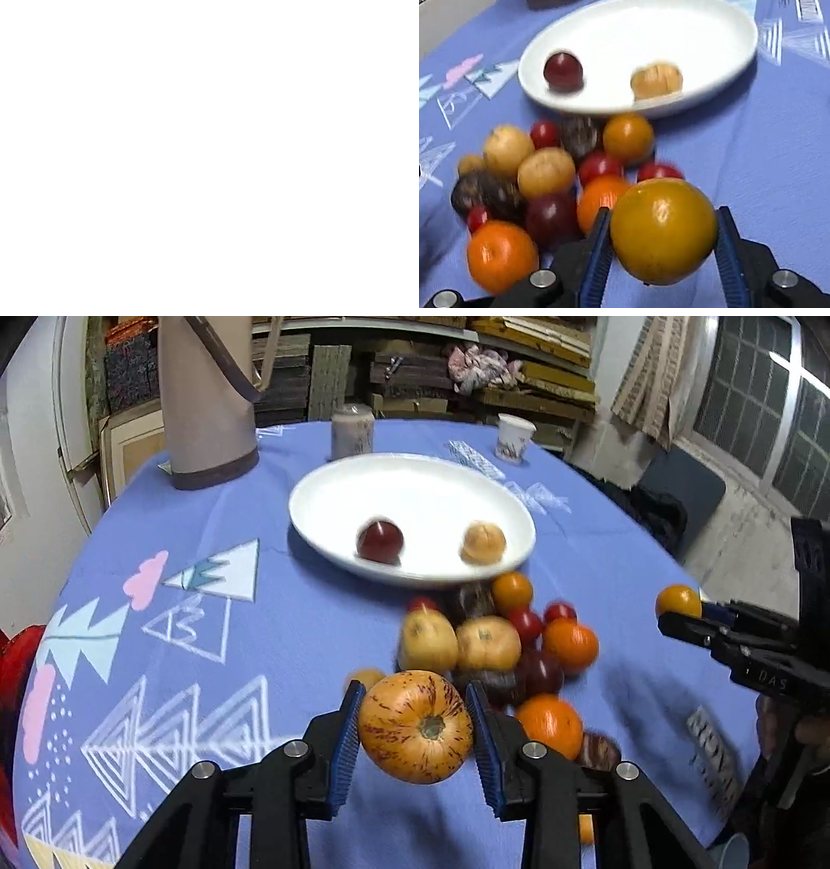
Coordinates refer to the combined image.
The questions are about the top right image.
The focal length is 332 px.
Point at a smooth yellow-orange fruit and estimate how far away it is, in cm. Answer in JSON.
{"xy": [663, 239], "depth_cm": 9.6}
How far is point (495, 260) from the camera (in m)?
0.164
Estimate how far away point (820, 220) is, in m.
0.195
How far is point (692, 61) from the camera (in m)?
0.341
